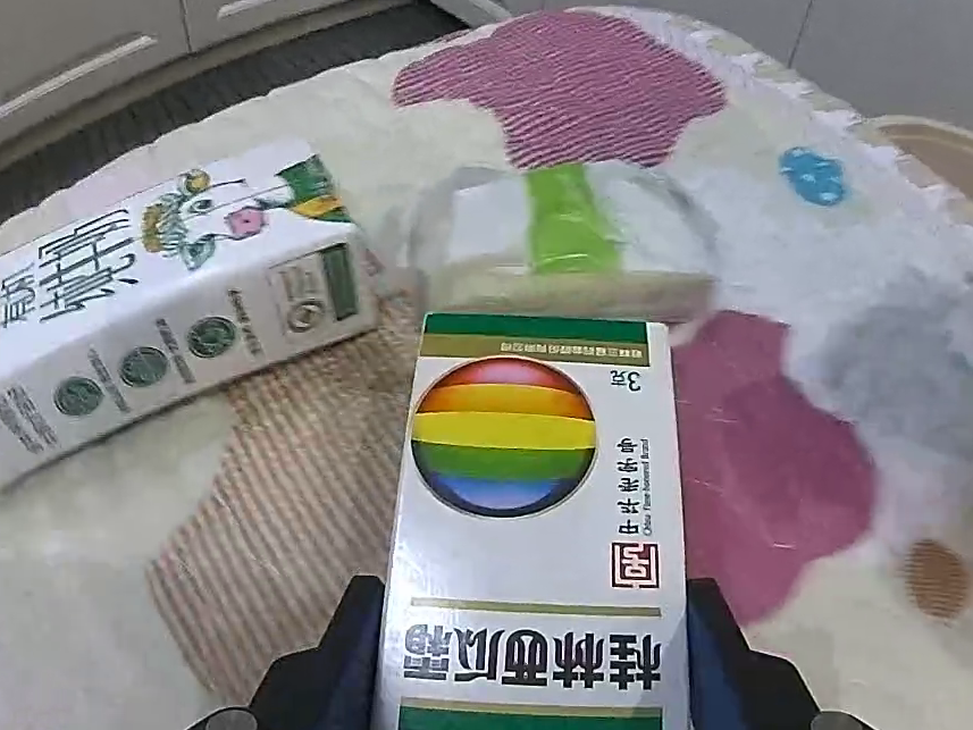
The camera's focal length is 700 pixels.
Estimate the real-world distance between the white milk carton at [134, 322] and the rainbow ball at [504, 437]. I need it in centimetres. Round it. -> The direct distance between the white milk carton and the rainbow ball works out to 8 cm.
Quick check: width of the rainbow ball, in centimetres? Round it. -> The width of the rainbow ball is 3 cm.
